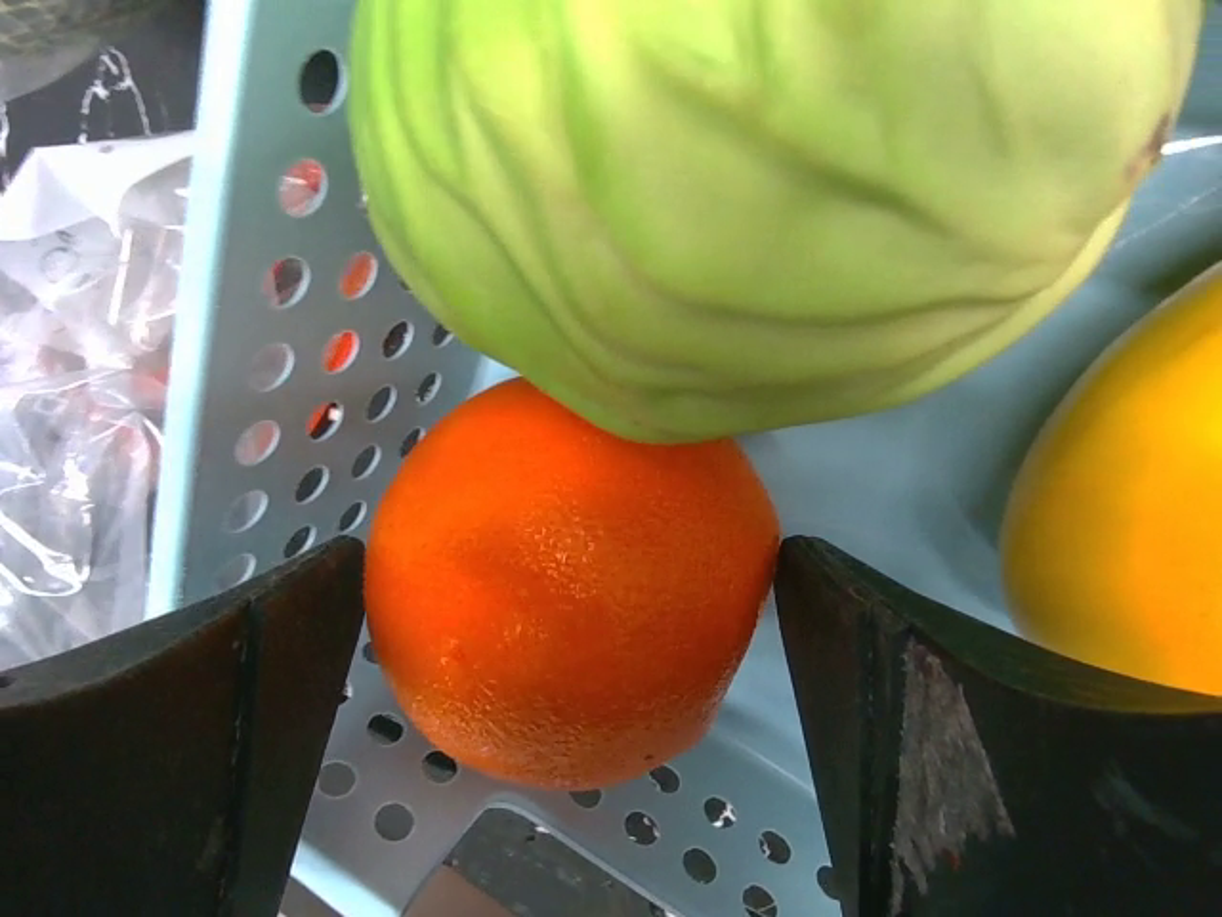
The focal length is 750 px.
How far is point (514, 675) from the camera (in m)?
0.111
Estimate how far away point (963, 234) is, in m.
0.066
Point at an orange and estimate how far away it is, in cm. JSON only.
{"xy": [569, 574], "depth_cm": 11.0}
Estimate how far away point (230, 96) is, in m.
0.093
